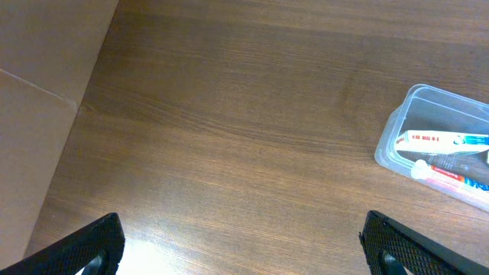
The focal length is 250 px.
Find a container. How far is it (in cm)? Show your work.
Pixel: (437, 114)
Opposite edges: (429, 187), (466, 98)
Size in the image = √((466 − 429)² + (187 − 98)²) = 96 px
Real size ≈ 16.2 cm
Distance from the camera = focal length × real size ÷ size in the image = 250 × 16.2 ÷ 96 = 42.2 cm
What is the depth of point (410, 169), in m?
0.44
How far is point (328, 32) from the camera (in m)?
0.55
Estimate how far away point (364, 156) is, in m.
0.47
